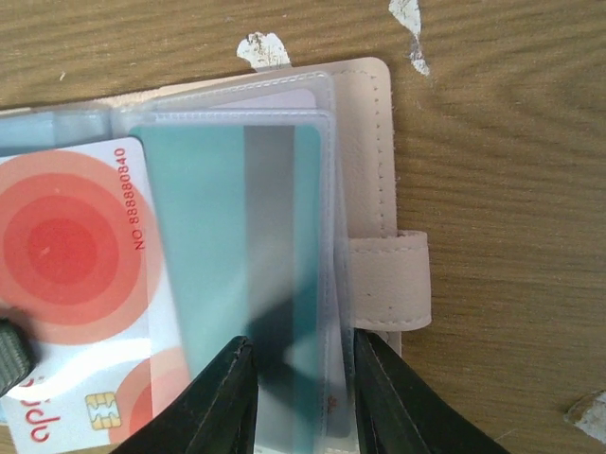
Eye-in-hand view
(1) Starting at the red-marked card at 85,286 and applying the offset to the teal credit card at 237,194 twice, on which side of the teal credit card at 237,194 do you land, left or right?
Solution: Right
(2) To tap the red-marked card at 85,286 on the edge farthest from the gripper, which edge should the gripper aim for, right or left as seen by the camera?
Solution: Left
(3) If the robot collected items in top-down order as shown in the photo, which of the teal credit card at 237,194 or the red-marked card at 85,286 would be collected later?
Solution: The red-marked card
